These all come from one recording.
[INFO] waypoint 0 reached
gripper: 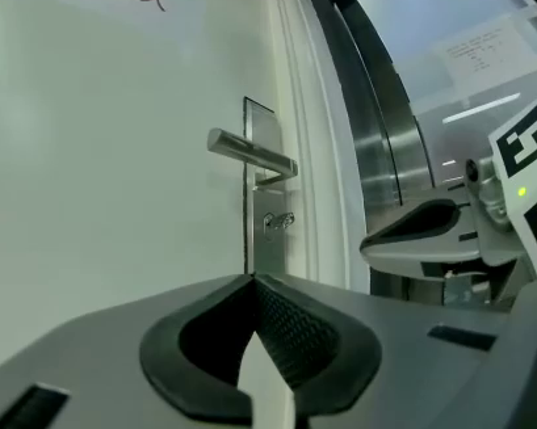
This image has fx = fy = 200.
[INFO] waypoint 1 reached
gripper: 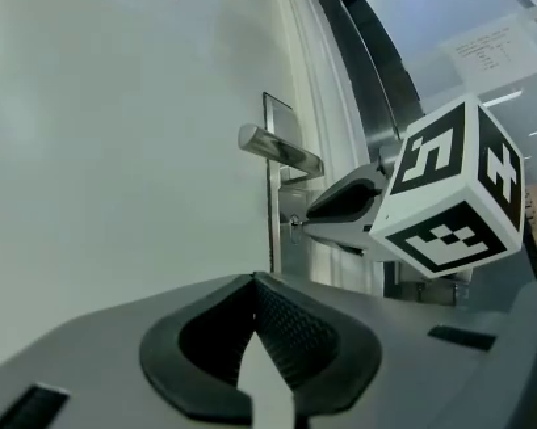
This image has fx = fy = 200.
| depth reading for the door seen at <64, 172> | 9.9 cm |
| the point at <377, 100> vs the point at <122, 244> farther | The point at <377, 100> |
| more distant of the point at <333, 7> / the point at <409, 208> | The point at <333, 7> |
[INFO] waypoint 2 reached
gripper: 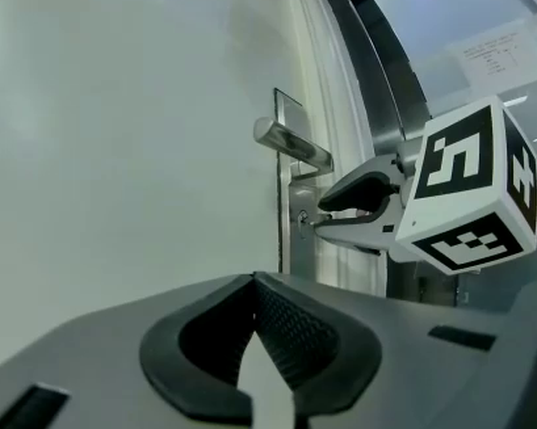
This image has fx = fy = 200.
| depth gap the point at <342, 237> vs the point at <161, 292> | 4.4 cm |
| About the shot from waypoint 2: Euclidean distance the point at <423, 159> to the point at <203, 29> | 27.7 cm |
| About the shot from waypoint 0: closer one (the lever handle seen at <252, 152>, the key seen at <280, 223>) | The lever handle |
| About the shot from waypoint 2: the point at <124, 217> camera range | 12.7 cm |
